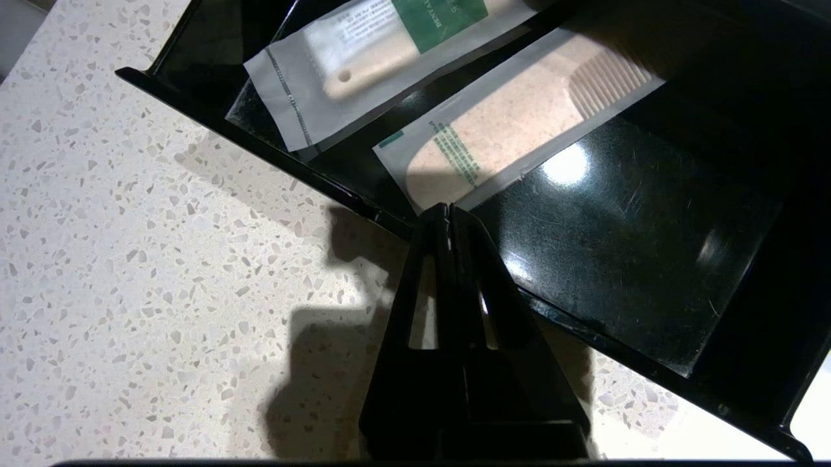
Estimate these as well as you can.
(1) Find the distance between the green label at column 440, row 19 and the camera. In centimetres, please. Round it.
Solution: Around 14 cm
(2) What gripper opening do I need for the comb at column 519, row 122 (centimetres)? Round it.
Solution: Around 4 cm
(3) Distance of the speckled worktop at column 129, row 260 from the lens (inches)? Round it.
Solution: Around 7 in
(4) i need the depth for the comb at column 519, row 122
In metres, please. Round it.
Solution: Around 0.14 m
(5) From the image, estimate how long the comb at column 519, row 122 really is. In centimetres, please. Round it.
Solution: Around 9 cm
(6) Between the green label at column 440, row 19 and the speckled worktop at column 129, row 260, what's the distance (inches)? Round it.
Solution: Around 6 in
